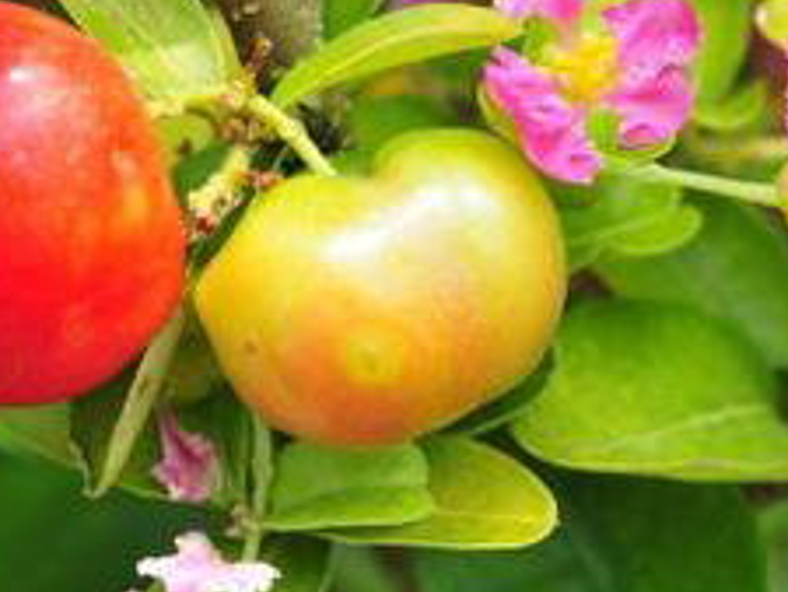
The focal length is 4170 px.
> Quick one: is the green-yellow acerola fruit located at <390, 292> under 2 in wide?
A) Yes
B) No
A
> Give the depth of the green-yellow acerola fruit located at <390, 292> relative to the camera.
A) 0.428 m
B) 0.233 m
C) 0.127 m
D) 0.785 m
B
